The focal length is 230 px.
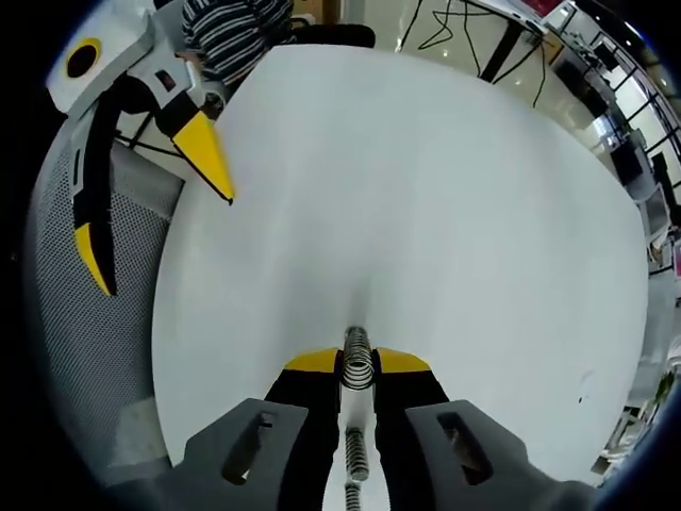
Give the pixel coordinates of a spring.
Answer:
(360,341)

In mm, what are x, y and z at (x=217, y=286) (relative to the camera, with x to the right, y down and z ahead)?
(-110, 29, 165)

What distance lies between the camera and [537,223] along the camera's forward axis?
18.7 centimetres

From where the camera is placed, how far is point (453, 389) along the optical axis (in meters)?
0.15

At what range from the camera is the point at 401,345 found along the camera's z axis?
160 millimetres

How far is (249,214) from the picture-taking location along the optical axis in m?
0.18

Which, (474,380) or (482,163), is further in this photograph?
(482,163)

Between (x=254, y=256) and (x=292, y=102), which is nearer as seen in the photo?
(x=254, y=256)

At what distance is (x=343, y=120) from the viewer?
201 mm

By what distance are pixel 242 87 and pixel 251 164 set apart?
0.481ft

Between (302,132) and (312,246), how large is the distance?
117mm

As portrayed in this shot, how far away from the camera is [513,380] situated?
152mm

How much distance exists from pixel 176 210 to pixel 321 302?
17.7 cm

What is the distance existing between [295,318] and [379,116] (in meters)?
0.21

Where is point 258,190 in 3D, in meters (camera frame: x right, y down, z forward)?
(-0.081, -0.055, 0.183)

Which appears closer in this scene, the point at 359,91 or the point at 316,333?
the point at 316,333

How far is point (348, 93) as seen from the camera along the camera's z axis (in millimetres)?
211

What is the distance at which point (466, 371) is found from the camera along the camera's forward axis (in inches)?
6.12
